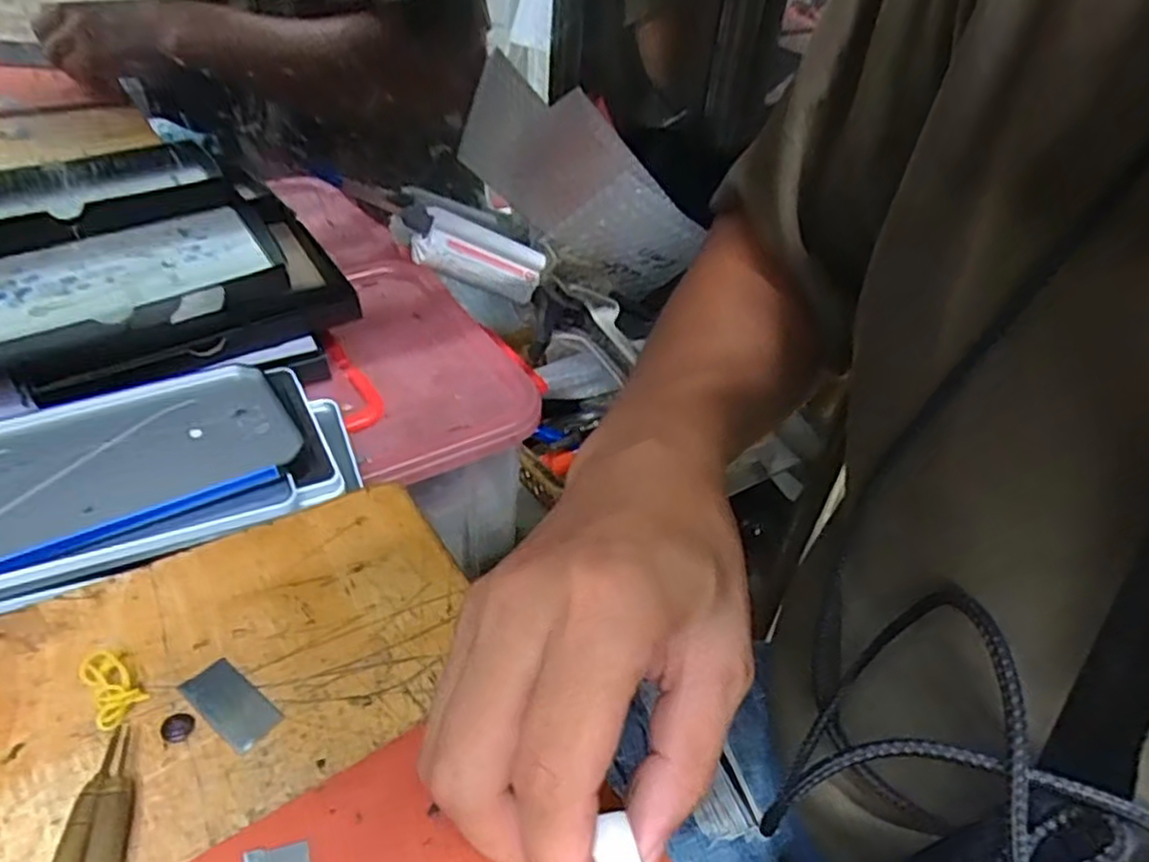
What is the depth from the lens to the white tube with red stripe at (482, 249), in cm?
54.4
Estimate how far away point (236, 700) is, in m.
0.256
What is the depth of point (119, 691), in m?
0.251
